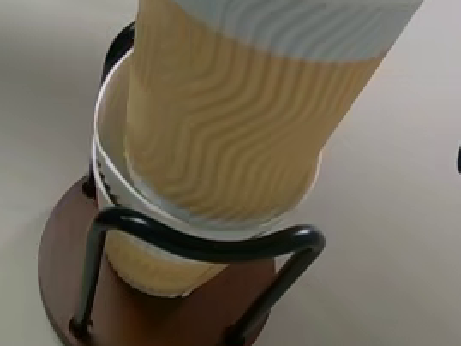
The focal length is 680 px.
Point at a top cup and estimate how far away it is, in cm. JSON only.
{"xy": [276, 0], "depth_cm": 14.1}
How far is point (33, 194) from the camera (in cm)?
31.4
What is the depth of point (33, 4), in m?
0.379
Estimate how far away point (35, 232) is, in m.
0.305
